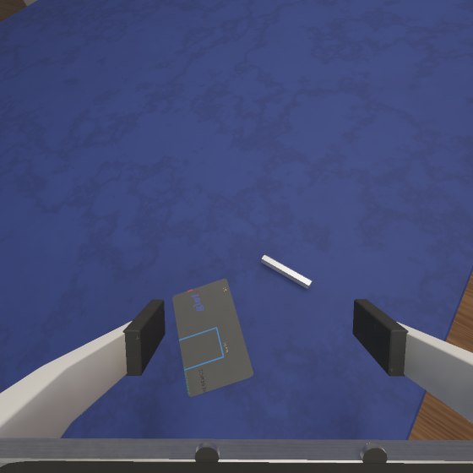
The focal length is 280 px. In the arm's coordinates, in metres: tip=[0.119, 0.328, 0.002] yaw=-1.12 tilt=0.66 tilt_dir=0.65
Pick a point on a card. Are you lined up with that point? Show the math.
Card: at (210, 338)
Going straight down, the gripper lands at: (268, 342)
Gap right in the picture ≈ -0.049 m
Gap up in the picture ≈ 0.004 m
Picture right, in the arm's axes = (cos(yaw), sin(yaw)) = (cos(-1.12), sin(-1.12)) = (0.436, -0.900)
Picture up, in the arm's axes = (-sin(yaw), cos(yaw)) = (0.900, 0.436)
Move = gap right × picture right + gap up × picture up = -0.049 × (0.436, -0.900) + 0.004 × (0.900, 0.436) = (-0.018, 0.046) m
Goal = tip + move = (0.119, 0.328) + (-0.018, 0.046) = (0.101, 0.374) m
Distance to move = √((-0.018)² + 0.046²) = 0.049 m
Lined up (within 0.02 m)? 0.049 ≥ 0.02, so no
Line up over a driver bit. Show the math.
Driver bit: at (286, 271)
Going straight down, the gripper lands at: (268, 342)
Gap right in the picture ≈ 0.019 m
Gap up in the picture ≈ 0.057 m
Picture right, in the arm's axes = (cos(yaw), sin(yaw)) = (cos(-1.12), sin(-1.12)) = (0.436, -0.900)
Picture up, in the arm's axes = (-sin(yaw), cos(yaw)) = (0.900, 0.436)
Move = gap right × picture right + gap up × picture up = 0.019 × (0.436, -0.900) + 0.057 × (0.900, 0.436) = (0.060, 0.008) m
Goal = tip + move = (0.119, 0.328) + (0.060, 0.008) = (0.179, 0.336) m
Distance to move = √(0.060² + 0.008²) = 0.061 m
Lined up before the move (within 0.02 m)? 0.061 ≥ 0.02, so no
